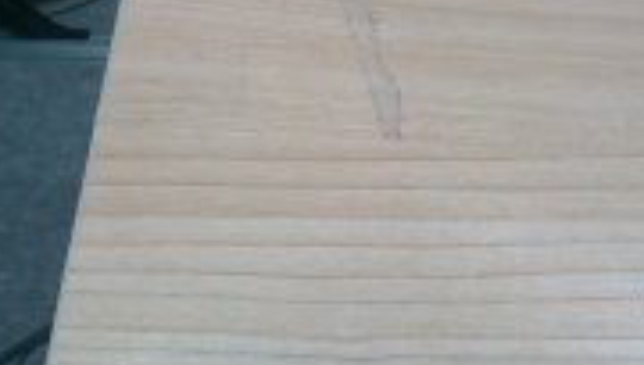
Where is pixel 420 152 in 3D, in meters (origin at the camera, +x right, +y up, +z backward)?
(0.026, 0.009, -0.217)

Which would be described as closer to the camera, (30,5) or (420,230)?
(420,230)

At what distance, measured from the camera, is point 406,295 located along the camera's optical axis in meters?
0.179

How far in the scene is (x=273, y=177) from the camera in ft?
0.664

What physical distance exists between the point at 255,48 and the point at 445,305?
0.109 m

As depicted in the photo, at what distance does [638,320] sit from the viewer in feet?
0.596

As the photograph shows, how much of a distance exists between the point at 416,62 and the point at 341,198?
0.069 m

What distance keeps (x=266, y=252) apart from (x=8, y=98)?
1078 mm

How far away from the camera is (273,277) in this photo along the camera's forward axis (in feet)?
0.585

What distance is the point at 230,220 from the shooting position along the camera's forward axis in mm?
190

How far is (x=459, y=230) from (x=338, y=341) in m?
0.047

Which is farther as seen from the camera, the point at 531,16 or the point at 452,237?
the point at 531,16

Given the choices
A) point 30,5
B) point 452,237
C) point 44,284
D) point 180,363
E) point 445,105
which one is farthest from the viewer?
point 30,5

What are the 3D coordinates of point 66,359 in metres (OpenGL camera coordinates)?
(-0.052, -0.036, -0.155)

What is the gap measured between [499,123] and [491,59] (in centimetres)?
3.4

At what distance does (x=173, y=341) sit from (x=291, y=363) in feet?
0.081

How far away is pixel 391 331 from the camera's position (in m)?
0.172

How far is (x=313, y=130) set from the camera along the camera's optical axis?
0.219 m

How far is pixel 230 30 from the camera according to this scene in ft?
0.830

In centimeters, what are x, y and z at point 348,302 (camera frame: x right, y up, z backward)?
(0.5, -2.6, -17.5)

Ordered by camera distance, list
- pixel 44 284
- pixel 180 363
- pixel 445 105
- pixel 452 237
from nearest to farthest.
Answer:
1. pixel 180 363
2. pixel 452 237
3. pixel 445 105
4. pixel 44 284

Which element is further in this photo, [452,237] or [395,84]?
[395,84]

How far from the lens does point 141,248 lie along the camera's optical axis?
0.179 meters
